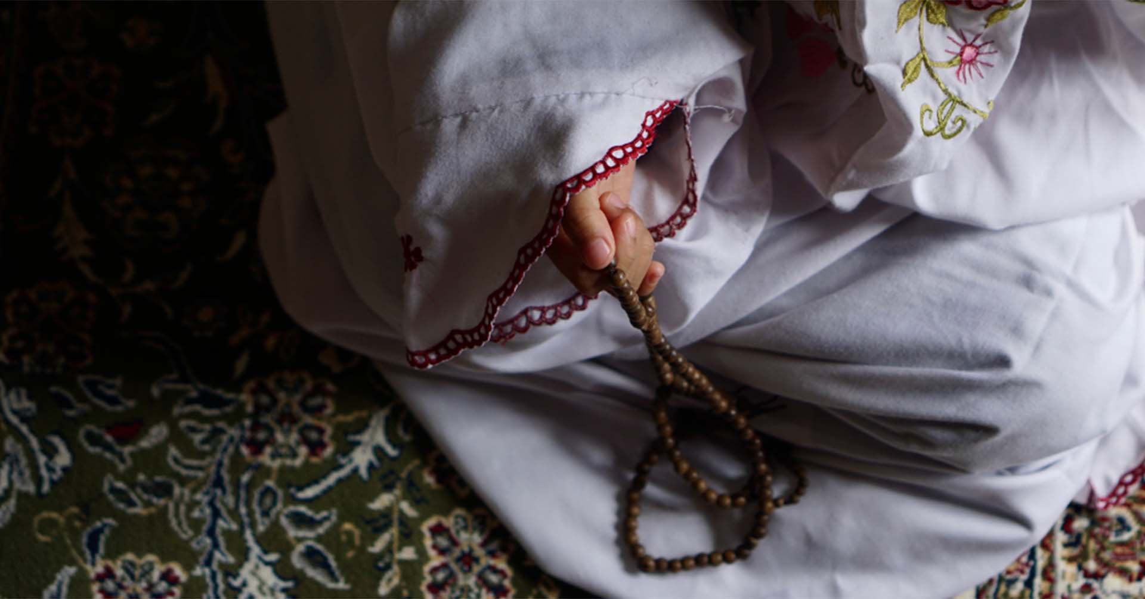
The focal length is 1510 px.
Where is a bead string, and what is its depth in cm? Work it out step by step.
Pixel: (669, 442)
Endpoints: (614, 261), (737, 559)
Size in pixels = sqrt((737 - 614)^2 + (559 - 261)^2) = 322 px
Real size ≈ 21.0 cm
Distance from the camera = focal length * real size / size in pixels = 1510 * 21.0 / 322 = 98.5 cm
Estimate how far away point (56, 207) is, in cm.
112.1
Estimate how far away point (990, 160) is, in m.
0.859
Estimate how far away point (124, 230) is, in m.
1.113
